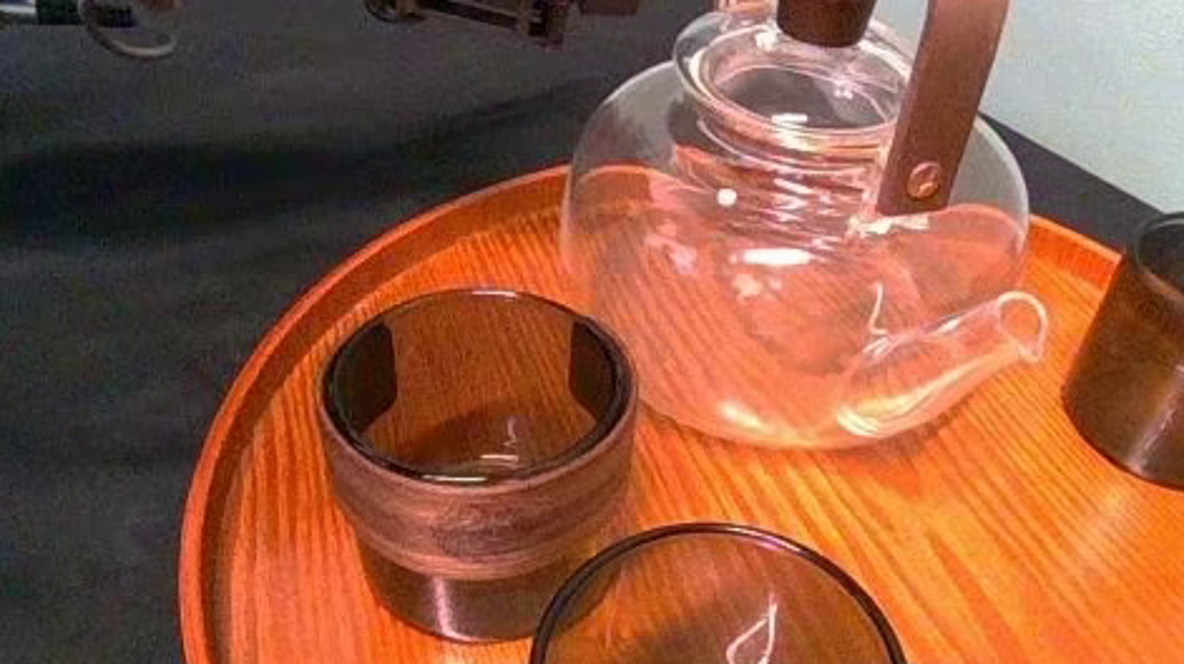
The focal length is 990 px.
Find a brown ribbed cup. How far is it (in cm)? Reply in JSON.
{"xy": [478, 408], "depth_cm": 27.0}
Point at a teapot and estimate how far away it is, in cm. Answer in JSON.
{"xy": [795, 230], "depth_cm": 25.5}
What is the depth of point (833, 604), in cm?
18.7
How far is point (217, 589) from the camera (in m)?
0.245
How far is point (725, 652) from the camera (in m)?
0.204
